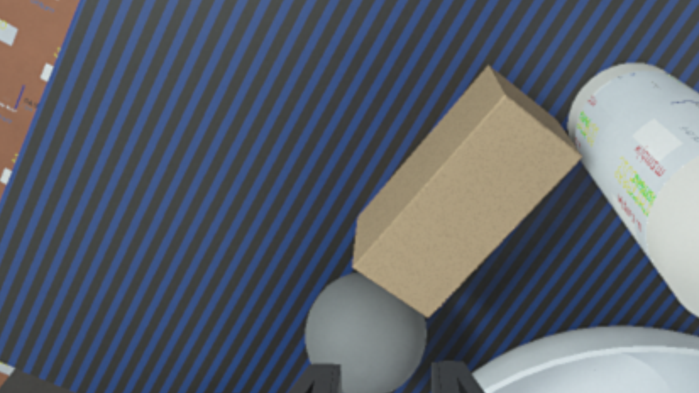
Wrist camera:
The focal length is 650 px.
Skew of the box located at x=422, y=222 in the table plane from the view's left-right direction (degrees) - 53 deg
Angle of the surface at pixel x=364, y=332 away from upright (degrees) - 52 deg
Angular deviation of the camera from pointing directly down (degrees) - 26 deg
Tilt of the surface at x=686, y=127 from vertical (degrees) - 0 deg
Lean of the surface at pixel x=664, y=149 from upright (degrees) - 0 deg
